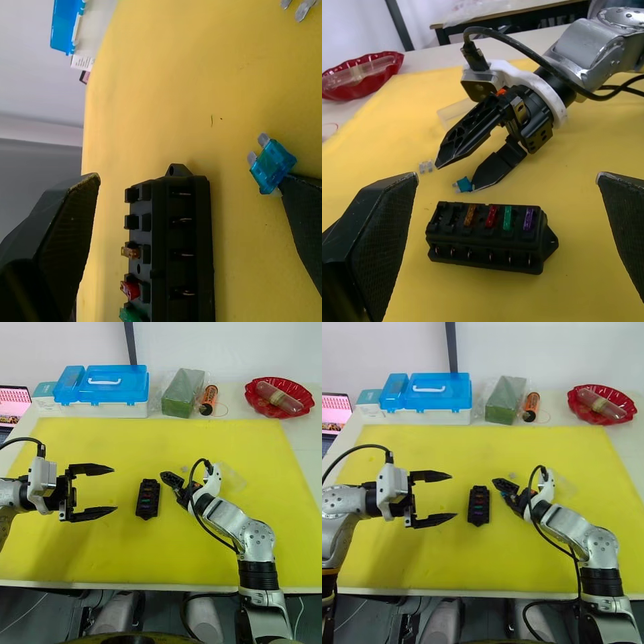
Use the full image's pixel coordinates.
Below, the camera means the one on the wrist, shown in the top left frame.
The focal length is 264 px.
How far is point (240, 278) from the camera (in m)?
0.115
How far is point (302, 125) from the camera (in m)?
0.094
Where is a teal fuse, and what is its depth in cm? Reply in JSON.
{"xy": [272, 167], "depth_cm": 9.5}
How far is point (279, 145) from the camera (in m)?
0.096
